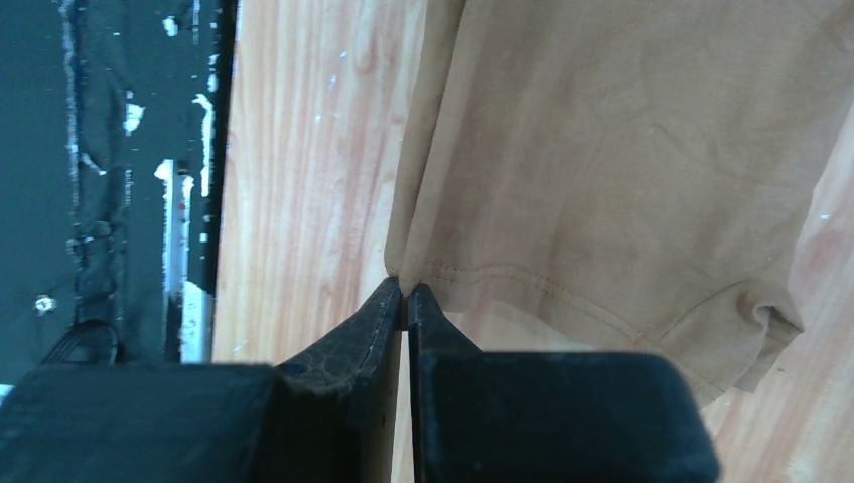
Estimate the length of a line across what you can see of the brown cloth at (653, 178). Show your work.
Physical size ~ 16.3 cm
Opposite edges: (406, 134), (808, 207)
Size in pixels = sqrt((808 - 406)**2 + (207 - 134)**2) = 409 px
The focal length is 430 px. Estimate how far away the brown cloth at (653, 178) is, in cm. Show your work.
Depth = focal length * physical size / size in pixels = 430 * 16.3 / 409 = 17.1 cm
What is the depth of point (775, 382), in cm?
19.7
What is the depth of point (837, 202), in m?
0.177
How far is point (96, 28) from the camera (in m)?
0.184
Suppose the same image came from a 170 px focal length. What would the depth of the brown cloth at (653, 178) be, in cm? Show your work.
Depth = focal length * physical size / size in pixels = 170 * 16.3 / 409 = 6.8 cm
